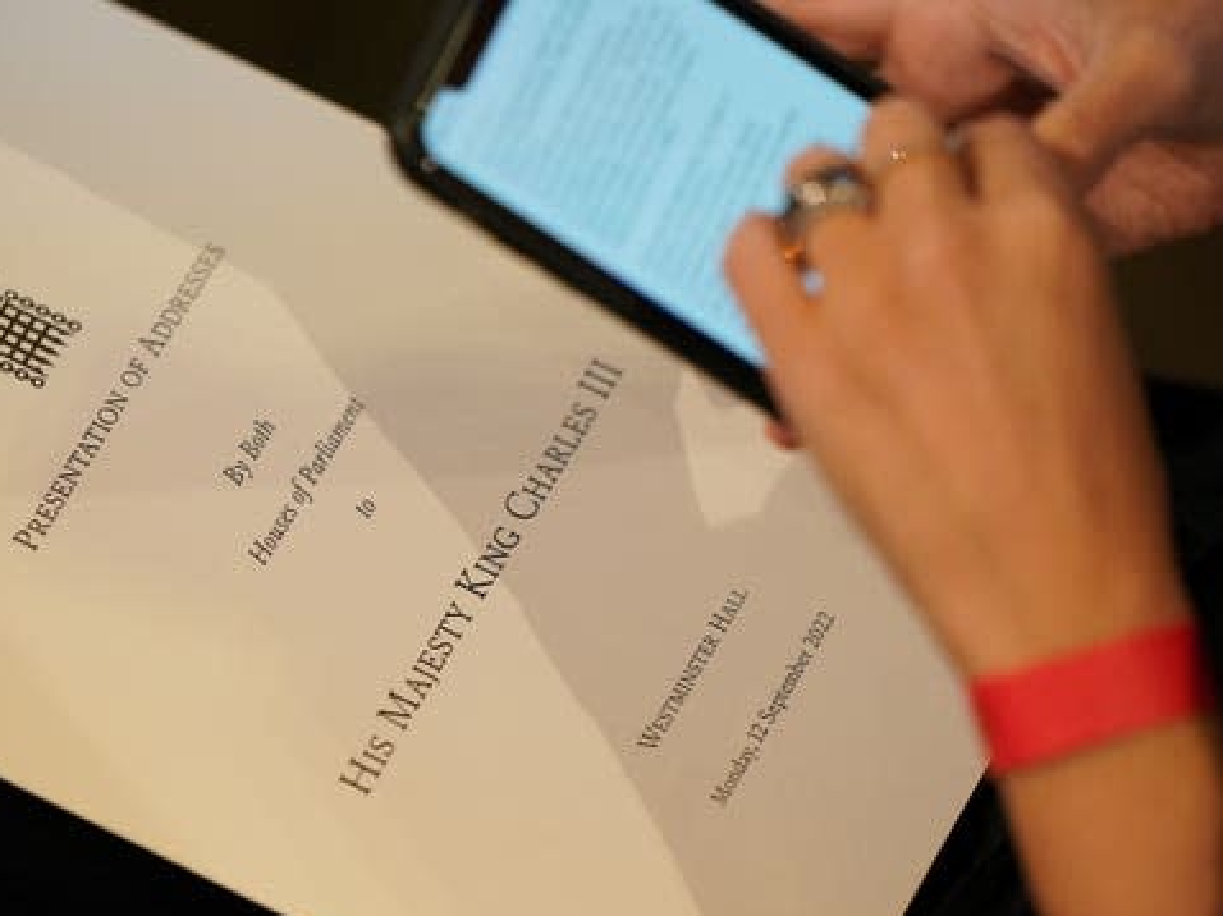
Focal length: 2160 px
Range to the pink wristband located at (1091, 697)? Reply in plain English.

The distance from the camera to the pink wristband located at (1091, 697) is 51.4 centimetres.

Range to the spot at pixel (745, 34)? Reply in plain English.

The distance from the camera to the spot at pixel (745, 34) is 63.9 centimetres.

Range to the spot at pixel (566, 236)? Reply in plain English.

The distance from the camera to the spot at pixel (566, 236) is 64.1 centimetres.

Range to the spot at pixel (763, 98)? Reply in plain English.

The distance from the camera to the spot at pixel (763, 98) is 64.1 centimetres.

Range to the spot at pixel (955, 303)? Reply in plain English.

The distance from the camera to the spot at pixel (955, 303) is 51.8 centimetres.

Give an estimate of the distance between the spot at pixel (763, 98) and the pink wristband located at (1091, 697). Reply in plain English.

The pink wristband located at (1091, 697) lies at a distance from the spot at pixel (763, 98) of about 22.0 centimetres.

